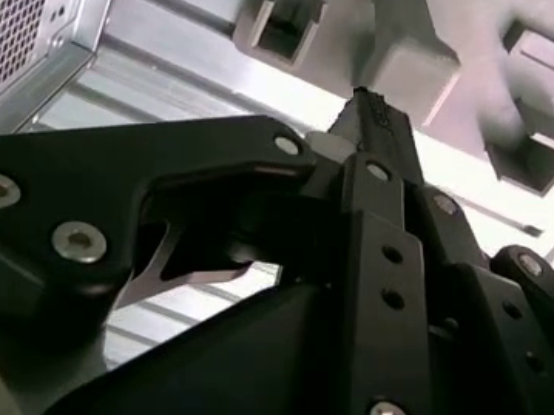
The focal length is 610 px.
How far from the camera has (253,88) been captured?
1.224 feet

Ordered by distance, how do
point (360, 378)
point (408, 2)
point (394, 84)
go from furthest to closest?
point (408, 2) > point (394, 84) > point (360, 378)

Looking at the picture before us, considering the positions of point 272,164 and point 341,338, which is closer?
point 341,338

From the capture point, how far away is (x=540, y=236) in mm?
416

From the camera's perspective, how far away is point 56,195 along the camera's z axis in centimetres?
8.3

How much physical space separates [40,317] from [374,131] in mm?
94

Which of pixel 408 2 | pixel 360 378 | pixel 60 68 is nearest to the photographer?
pixel 360 378

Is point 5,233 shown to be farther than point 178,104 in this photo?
No

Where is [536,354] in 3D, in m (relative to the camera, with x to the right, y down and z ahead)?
(0.038, 0.021, 0.087)

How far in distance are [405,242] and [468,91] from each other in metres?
0.28

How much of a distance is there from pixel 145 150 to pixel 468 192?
33.5 centimetres

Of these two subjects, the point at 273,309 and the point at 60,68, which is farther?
the point at 60,68

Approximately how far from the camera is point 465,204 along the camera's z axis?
408 mm

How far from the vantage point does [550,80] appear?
342mm

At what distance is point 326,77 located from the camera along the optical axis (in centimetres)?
35.8

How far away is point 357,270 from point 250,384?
0.078 ft

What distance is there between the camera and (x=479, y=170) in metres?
0.39

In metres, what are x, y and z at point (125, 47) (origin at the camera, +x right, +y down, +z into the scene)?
(-0.090, -0.096, 0.368)

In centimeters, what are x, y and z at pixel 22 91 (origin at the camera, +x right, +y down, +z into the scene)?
(-12.3, -5.7, 30.3)

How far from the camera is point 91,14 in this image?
1.143ft

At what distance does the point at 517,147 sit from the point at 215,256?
0.31 meters

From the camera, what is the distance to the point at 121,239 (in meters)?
0.08

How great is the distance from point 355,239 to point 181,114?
1.025ft
